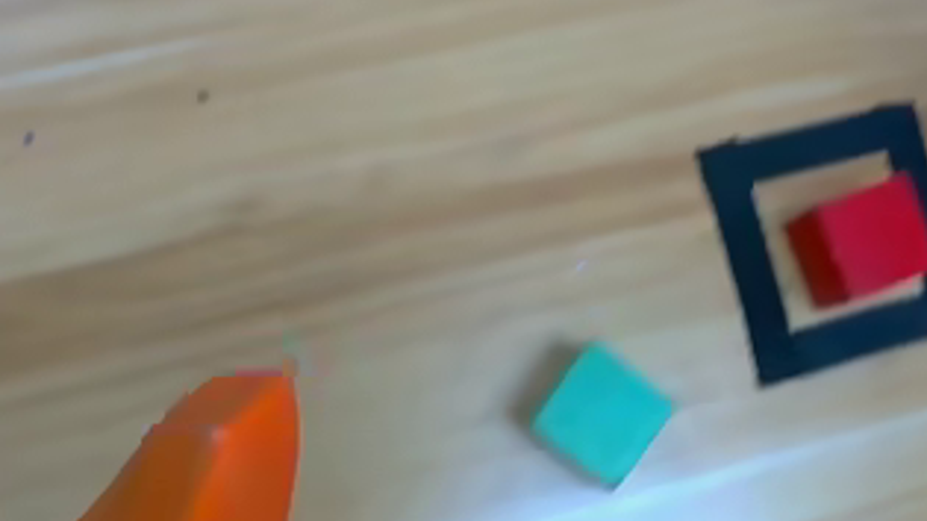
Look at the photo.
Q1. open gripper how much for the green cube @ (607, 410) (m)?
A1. 0.040 metres, roughly.

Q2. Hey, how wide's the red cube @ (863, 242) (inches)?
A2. Looks like 2.0 inches.

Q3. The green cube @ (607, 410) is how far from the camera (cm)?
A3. It's 42.4 centimetres away.

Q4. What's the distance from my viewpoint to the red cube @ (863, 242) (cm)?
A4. Looks like 44.8 centimetres.

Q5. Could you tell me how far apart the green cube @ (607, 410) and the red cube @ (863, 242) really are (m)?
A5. Best guess: 0.120 metres.

